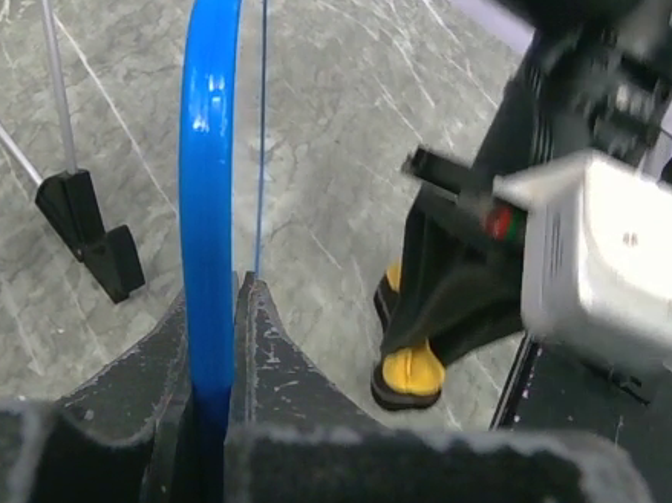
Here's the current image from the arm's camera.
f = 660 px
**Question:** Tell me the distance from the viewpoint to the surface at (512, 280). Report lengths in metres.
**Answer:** 0.24 metres

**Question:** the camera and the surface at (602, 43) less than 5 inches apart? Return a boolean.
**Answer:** False

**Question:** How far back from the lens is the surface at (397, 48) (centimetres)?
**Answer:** 59 centimetres

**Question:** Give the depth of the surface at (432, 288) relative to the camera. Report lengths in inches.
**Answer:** 12 inches

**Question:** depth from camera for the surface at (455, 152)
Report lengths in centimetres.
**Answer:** 53 centimetres

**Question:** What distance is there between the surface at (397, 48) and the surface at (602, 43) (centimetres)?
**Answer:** 37 centimetres

